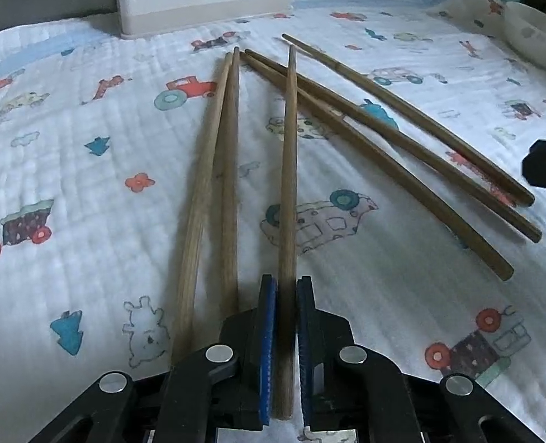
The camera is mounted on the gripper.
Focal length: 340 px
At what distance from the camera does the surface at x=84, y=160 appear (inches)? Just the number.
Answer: 6.7
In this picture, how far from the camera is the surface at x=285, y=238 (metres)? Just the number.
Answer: 0.139
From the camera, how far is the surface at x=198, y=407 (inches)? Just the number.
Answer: 2.5
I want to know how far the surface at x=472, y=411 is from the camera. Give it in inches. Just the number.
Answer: 2.2
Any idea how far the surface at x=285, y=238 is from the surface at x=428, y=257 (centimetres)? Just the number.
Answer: 6.5
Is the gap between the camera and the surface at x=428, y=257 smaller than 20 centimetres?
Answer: yep
